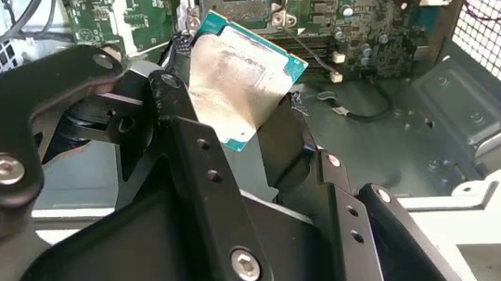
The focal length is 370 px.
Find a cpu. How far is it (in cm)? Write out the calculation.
Pixel: (237, 83)
Edges: (190, 60), (274, 108)
Span in pixels = √((274 - 190)² + (108 - 60)²) = 97 px
Real span ≈ 4.0 cm
Depth = focal length × real span / span in pixels = 370 × 4.0 / 97 = 15.3 cm
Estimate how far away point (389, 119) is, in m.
0.298
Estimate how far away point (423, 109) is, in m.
0.274
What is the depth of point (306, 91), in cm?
34.5
